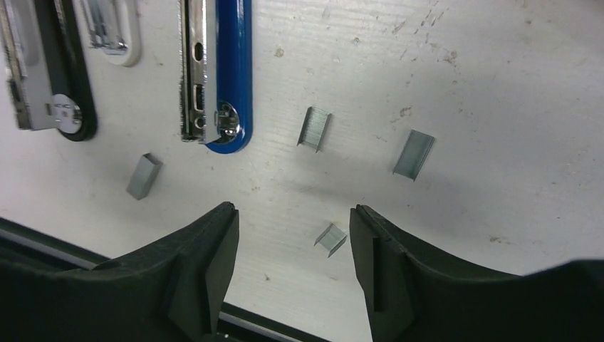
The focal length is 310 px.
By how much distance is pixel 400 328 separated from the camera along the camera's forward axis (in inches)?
3.06

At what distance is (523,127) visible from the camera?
0.507ft

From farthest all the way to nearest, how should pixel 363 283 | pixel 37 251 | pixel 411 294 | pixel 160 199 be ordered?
pixel 37 251 > pixel 160 199 > pixel 363 283 > pixel 411 294

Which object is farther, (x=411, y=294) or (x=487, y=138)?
(x=487, y=138)

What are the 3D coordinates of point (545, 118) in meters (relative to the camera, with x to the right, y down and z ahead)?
(0.121, -0.026, 0.151)

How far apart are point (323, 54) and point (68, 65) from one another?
176 mm

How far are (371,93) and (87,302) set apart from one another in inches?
6.11

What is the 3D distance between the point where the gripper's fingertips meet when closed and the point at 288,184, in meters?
0.052

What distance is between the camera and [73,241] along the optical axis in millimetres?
277

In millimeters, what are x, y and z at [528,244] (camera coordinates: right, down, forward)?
(128, 42, 171)

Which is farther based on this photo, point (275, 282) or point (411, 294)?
point (275, 282)

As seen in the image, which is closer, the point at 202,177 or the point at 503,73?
the point at 503,73

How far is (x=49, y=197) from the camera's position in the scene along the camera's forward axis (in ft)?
0.876

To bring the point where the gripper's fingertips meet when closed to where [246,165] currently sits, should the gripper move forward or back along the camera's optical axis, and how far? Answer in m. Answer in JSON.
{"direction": "forward", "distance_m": 0.055}

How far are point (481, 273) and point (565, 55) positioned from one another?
13.4 centimetres

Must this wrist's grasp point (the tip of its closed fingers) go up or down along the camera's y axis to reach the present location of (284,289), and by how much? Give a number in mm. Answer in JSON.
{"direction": "down", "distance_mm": 70}

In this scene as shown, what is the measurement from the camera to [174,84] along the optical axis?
0.657 feet

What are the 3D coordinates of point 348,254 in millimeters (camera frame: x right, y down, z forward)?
(32, 55, 204)

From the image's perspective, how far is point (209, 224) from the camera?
0.358ft

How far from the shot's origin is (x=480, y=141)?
6.37 inches

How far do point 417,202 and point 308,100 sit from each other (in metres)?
0.087

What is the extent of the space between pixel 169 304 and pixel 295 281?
163mm

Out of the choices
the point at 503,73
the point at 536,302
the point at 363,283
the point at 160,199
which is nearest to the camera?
the point at 536,302

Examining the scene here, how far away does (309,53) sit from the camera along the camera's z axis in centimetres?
17.2

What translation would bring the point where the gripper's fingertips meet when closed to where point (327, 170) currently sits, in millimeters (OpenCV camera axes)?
(20, -18, 41)

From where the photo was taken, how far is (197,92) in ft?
0.541
